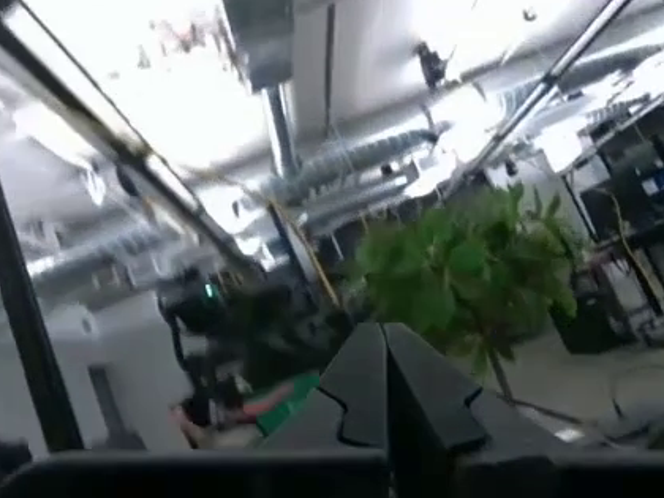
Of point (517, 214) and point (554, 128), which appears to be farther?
point (554, 128)

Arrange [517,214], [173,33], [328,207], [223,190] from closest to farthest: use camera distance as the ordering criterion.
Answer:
[517,214] < [173,33] < [223,190] < [328,207]

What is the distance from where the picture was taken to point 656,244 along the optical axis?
439.7 centimetres

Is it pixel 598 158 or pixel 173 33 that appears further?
pixel 598 158

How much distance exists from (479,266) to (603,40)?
18.137 feet

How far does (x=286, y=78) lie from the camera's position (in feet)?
10.386

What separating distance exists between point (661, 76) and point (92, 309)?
6.153 meters

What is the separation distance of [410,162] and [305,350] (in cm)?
471.8

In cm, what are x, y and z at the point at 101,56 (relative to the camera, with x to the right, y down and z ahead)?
(-124.6, -104.4, 281.2)

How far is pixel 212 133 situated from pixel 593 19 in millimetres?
3252

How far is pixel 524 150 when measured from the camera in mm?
5279

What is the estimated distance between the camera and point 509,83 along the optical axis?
4.785 m

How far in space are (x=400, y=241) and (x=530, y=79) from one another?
4894 millimetres

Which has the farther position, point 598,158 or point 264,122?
point 598,158

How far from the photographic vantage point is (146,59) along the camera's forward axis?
9.683 feet

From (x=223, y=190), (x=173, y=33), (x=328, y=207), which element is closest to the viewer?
(x=173, y=33)

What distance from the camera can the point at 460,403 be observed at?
0.229 ft

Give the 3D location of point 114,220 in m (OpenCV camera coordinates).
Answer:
(-1.974, -0.256, 4.709)

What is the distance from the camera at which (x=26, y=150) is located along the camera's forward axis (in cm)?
342.6

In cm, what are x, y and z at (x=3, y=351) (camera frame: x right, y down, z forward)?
(-276.9, 87.0, 435.3)

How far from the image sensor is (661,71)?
5.167 meters

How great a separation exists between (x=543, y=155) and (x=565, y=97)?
0.603 m

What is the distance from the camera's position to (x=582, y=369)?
4.077 metres
